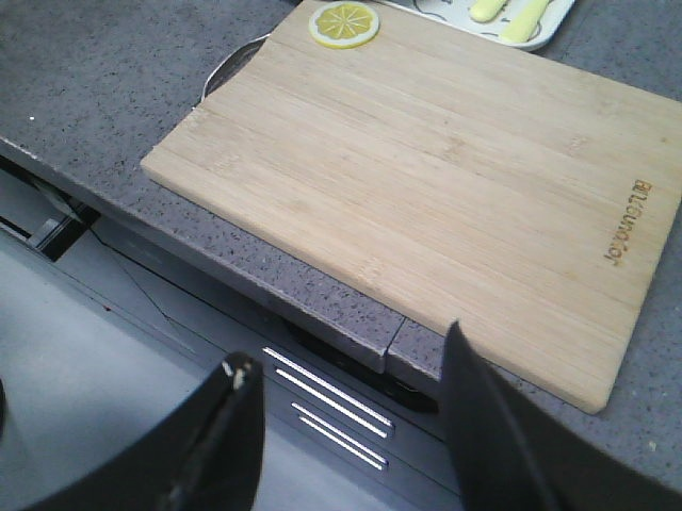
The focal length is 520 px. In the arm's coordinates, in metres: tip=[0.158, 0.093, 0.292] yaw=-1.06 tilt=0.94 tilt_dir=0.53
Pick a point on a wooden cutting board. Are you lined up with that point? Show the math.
Wooden cutting board: at (482, 183)
Spot straight below the gripper: (366, 498)
Gap right in the image ≈ 0.086 m
Gap up in the image ≈ 0.186 m
Image right, in the arm's axes = (cos(yaw), sin(yaw)) = (cos(-1.06), sin(-1.06)) = (0.489, -0.872)
Image up, in the arm's axes = (-sin(yaw), cos(yaw)) = (0.872, 0.489)
Move = gap right × image right + gap up × image up = 0.086 × (0.489, -0.872) + 0.186 × (0.872, 0.489) = (0.204, 0.016) m
Target = tip + move = (0.158, 0.093) + (0.204, 0.016) = (0.362, 0.109) m
Distance to move = √(0.204² + 0.016²) = 0.205 m
Lined up (within 0.02 m)? 0.205 ≥ 0.02, so no
